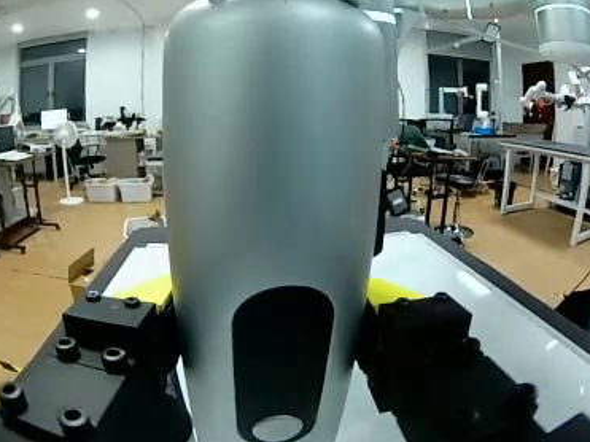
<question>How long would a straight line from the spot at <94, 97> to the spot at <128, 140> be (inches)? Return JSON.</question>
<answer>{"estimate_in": 75.6}</answer>
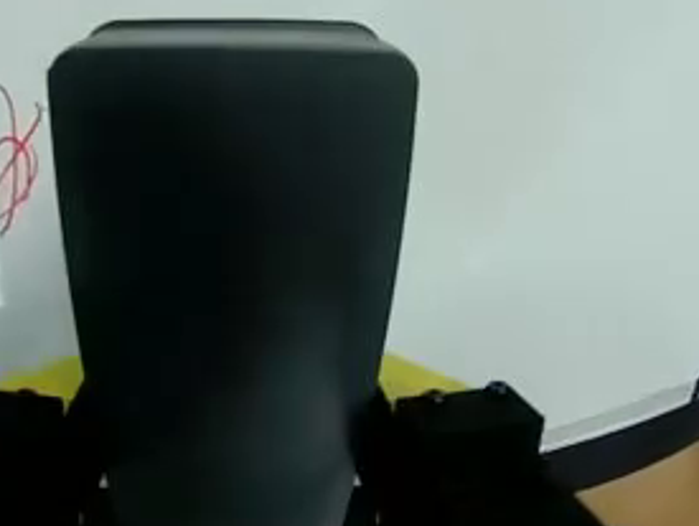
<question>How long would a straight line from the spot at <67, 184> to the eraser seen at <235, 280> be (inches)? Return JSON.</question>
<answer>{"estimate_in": 1.1}</answer>
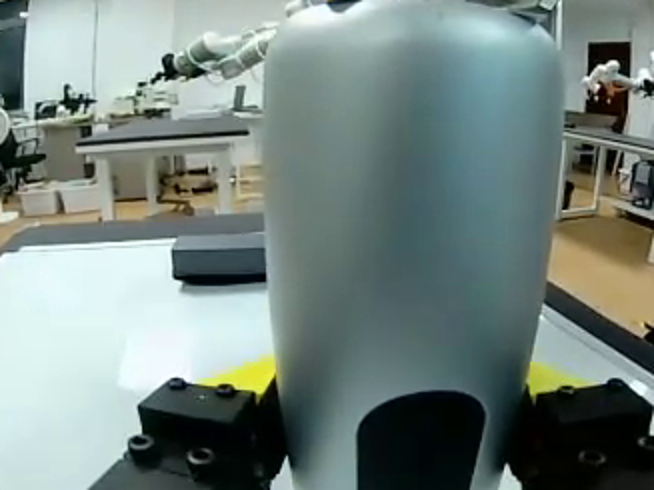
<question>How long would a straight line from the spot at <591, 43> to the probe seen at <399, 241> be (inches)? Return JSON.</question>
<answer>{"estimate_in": 241.8}</answer>
